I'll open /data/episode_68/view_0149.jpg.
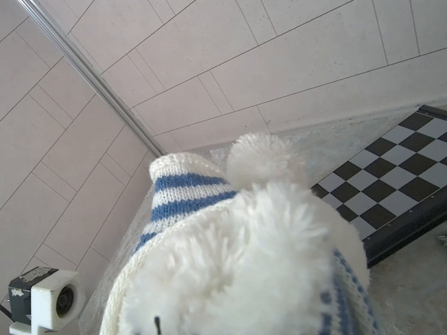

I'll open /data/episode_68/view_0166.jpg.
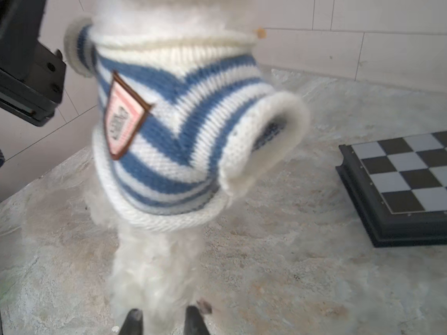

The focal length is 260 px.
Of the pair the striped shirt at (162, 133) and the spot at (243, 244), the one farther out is the spot at (243, 244).
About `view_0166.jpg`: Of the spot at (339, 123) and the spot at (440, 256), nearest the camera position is the spot at (440, 256).
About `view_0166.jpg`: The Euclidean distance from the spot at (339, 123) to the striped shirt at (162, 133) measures 45.3 centimetres.
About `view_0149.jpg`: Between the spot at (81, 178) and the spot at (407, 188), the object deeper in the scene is the spot at (81, 178).
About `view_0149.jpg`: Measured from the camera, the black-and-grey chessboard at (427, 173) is 40.9 centimetres away.
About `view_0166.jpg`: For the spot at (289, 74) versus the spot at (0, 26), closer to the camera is the spot at (0, 26).
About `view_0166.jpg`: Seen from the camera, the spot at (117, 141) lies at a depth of 10.9 centimetres.
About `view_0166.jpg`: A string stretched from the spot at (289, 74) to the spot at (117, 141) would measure 60.1 centimetres.
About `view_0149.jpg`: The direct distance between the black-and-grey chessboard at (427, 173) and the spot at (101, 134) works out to 73.2 centimetres.
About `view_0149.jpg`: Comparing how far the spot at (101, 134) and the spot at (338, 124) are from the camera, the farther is the spot at (101, 134).
